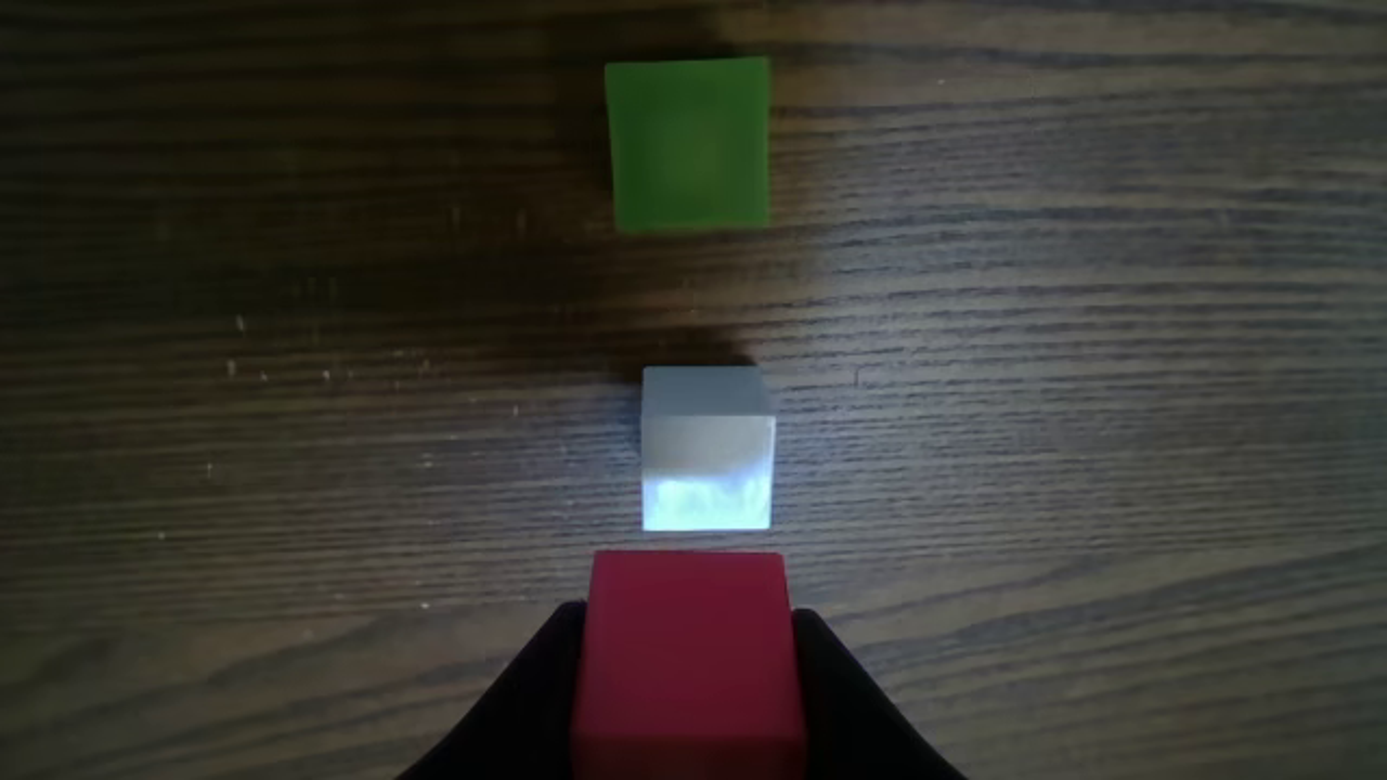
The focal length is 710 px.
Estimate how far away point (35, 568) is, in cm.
17.1
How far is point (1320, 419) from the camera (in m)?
0.167
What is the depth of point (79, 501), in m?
0.165
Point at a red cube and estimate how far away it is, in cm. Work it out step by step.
Location: (685, 707)
Edges: (581, 666), (796, 666)
Span in the image = 796 - 581 = 215 px
Actual span ≈ 2.4 cm
Distance from the camera = focal length × actual span / span in the image = 710 × 2.4 / 215 = 7.9 cm
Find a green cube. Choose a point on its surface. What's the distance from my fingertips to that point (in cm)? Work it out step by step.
Where the fingertips would meet: pixel (680, 651), depth ≈ 9.6 cm
Green cube: pixel (685, 107), depth ≈ 11.1 cm
Forward = object depth - fingertip depth = 11.1 - 9.6 = 1.5 cm
Right of the fingertips ≈ 0.1 cm
Down from the fingertips ≈ -8.1 cm
Straight-line distance = √(forward² + right² + down²) = √(1.5² + 0.1² + (-8.1)²) = 8.2 cm
